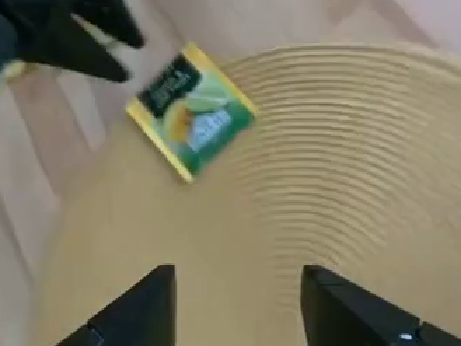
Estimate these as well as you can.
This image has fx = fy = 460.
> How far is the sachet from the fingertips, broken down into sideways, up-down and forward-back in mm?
19 to the left, 10 up and 214 forward
